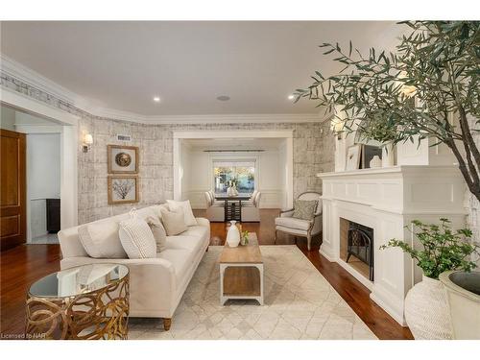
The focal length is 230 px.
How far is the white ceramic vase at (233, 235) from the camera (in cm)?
286.7
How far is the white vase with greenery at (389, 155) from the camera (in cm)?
266.3
